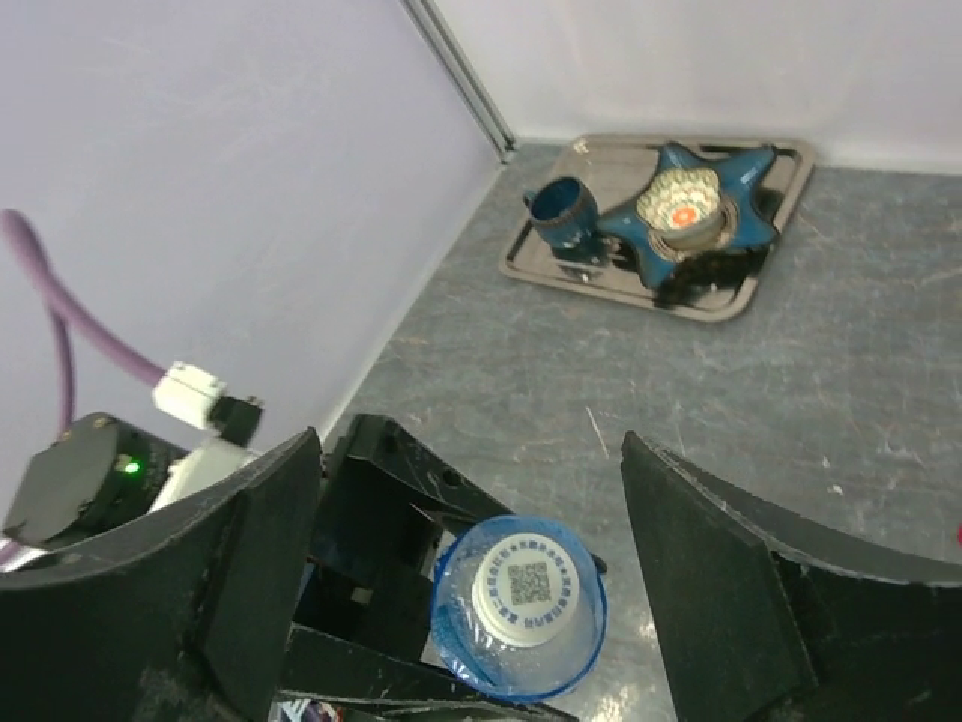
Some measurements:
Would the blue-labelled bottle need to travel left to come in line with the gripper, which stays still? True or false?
true
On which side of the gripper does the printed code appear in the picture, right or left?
right
